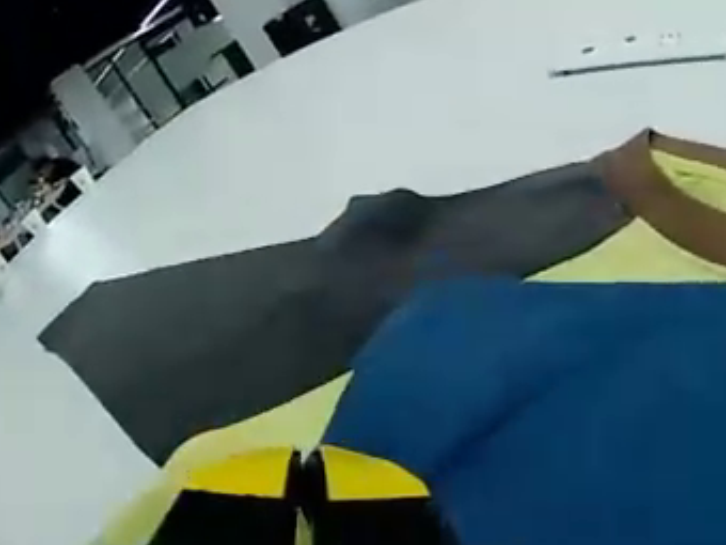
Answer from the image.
Question: Give an estimate of the distance between point (x=174, y=33) and the garment at pixel (x=658, y=396).
[A] 281.9 cm
[B] 576.8 cm
[C] 403.3 cm
Answer: B

Question: Range to point (x=376, y=37)?
[A] 34.1 cm
[B] 17.0 cm
[C] 68.4 cm
Answer: C

Question: If I'm looking through this camera, how far away is the garment at pixel (x=658, y=396)?
[A] 9.0 cm
[B] 15.6 cm
Answer: A

Question: In terms of distance from the camera, does point (x=174, y=33) exceed point (x=470, y=148)?
[A] No
[B] Yes
Answer: B

Question: Along the viewing direction, how far away is point (x=609, y=127)?
[A] 18.9 cm
[B] 40.9 cm
Answer: A

Question: depth of point (x=532, y=415)
[A] 10.6 cm
[B] 6.1 cm
Answer: A

